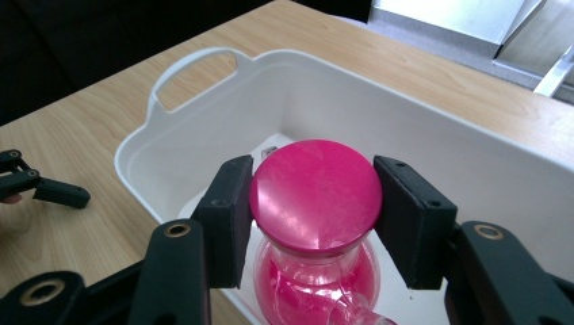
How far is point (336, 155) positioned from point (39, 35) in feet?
3.869

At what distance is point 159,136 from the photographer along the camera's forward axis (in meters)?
0.216

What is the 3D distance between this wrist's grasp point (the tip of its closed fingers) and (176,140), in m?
0.152

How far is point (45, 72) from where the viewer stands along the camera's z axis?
3.112 feet

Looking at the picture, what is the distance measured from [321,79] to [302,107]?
0.044 metres

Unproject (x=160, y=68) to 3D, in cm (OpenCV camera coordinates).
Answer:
(-18.3, -13.7, 42.7)

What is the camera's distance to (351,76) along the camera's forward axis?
0.232 m

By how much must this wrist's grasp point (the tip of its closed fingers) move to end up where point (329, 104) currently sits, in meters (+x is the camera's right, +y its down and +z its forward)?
(0.030, -0.058, 0.154)

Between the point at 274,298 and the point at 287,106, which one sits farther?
the point at 287,106

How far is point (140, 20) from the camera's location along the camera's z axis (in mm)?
1080

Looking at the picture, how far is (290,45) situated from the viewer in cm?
45.0

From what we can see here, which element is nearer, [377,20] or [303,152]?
[303,152]

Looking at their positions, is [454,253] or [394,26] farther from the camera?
[394,26]

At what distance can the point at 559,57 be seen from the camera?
4.671ft

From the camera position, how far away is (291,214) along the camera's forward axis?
0.252 feet

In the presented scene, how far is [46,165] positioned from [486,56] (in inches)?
69.47

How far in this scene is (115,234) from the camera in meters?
0.259

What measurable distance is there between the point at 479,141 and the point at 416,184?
0.146 m

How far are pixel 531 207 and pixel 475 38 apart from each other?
159.2 cm

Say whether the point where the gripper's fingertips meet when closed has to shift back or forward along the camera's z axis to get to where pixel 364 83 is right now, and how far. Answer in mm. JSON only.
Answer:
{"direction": "forward", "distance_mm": 114}

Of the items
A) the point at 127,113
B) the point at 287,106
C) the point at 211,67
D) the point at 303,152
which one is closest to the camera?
the point at 303,152

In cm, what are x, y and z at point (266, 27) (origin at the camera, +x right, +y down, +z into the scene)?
(-3.4, -22.4, 48.9)

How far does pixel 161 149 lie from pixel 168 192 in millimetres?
43

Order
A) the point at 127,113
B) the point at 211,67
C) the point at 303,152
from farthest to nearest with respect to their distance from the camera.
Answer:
the point at 211,67 > the point at 127,113 > the point at 303,152

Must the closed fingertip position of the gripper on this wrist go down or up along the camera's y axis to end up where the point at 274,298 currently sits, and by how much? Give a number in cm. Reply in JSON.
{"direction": "down", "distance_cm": 4.4}

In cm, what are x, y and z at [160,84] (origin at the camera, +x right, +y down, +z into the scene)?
(-8.8, -5.4, 20.5)

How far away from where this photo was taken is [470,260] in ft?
0.198
